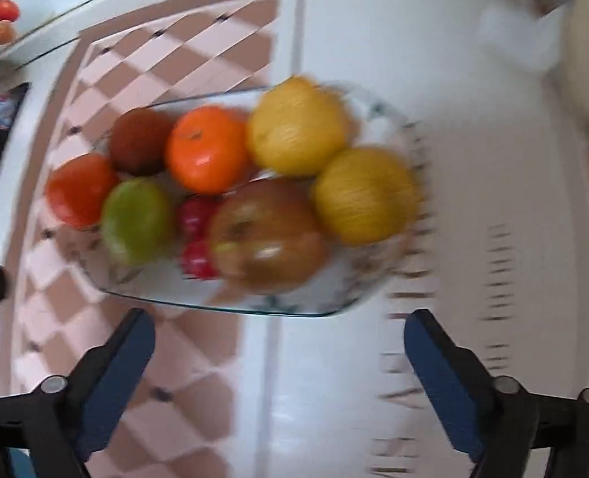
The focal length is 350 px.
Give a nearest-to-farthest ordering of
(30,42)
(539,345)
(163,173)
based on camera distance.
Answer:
(539,345) < (163,173) < (30,42)

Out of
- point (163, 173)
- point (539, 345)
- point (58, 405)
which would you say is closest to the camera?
point (58, 405)

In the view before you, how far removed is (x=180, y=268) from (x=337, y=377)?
0.427 ft

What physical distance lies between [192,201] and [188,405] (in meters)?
0.15

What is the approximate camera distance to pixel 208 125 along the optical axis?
204 millimetres

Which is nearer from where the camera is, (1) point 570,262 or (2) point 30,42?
(1) point 570,262

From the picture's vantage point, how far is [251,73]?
274 mm

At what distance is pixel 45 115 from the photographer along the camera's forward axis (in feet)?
1.11

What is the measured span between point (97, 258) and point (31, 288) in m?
0.12

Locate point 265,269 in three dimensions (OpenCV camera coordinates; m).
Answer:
(-0.014, 0.015, 0.171)

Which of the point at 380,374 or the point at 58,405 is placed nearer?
the point at 58,405

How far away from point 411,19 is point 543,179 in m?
0.18

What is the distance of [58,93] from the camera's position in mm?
341

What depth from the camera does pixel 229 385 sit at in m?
0.22

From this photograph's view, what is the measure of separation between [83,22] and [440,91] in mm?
458

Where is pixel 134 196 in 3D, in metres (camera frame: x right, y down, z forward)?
(-0.103, -0.027, 0.205)

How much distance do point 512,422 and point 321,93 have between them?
17.5 cm

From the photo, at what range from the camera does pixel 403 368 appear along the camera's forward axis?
20.0 cm

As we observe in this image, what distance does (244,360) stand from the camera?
222 millimetres

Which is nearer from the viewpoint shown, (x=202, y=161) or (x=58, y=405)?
(x=58, y=405)

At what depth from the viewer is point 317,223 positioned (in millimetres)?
175

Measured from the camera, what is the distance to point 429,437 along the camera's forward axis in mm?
184

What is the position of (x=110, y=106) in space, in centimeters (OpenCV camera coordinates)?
(-19.2, -13.8, 30.7)
